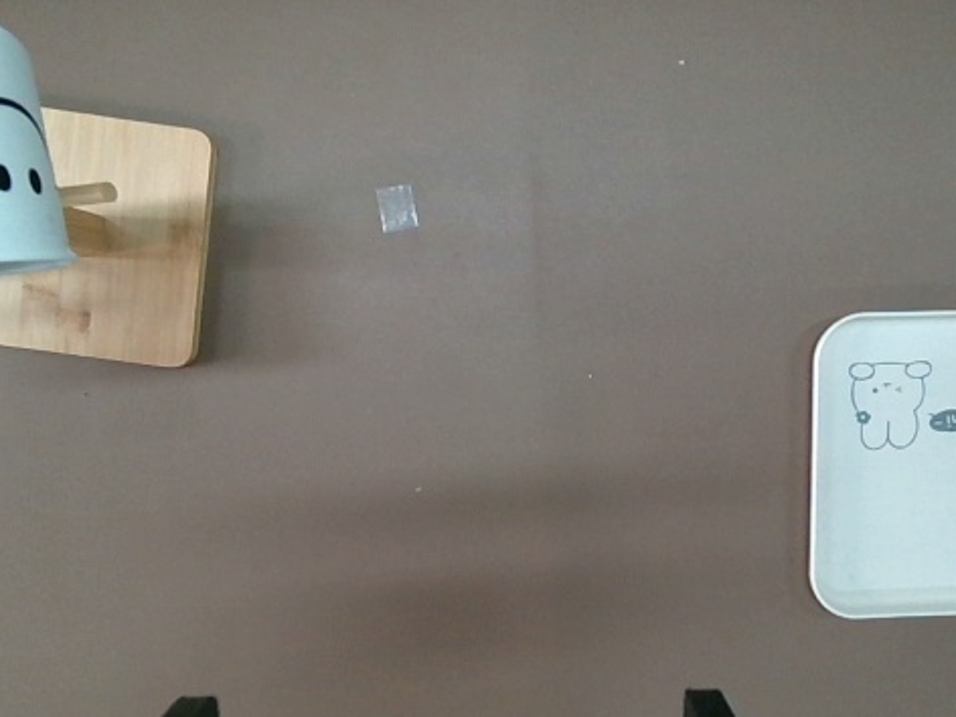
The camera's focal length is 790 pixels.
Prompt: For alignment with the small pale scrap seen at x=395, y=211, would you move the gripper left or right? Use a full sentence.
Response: In the photo, the small pale scrap seen at x=395, y=211 is found to the left of the gripper.

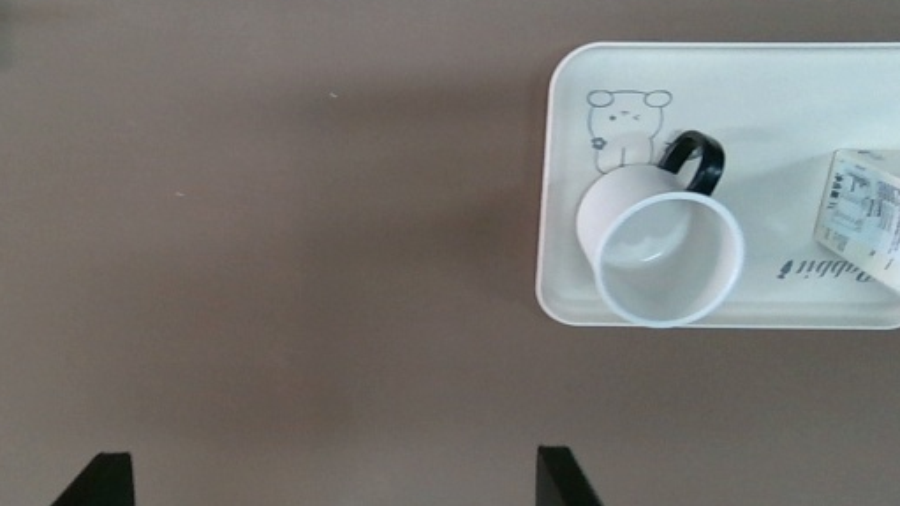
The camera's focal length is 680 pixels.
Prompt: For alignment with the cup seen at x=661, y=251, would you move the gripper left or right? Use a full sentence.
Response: In the photo, the cup seen at x=661, y=251 is found to the right of the gripper.

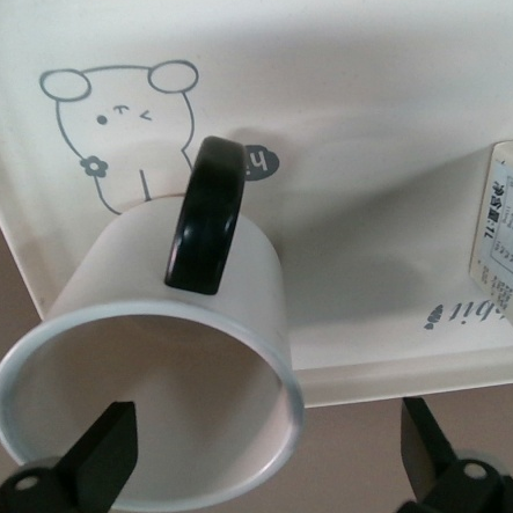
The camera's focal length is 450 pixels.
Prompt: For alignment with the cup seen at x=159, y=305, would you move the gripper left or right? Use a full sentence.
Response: In the photo, the cup seen at x=159, y=305 is found to the left of the gripper.

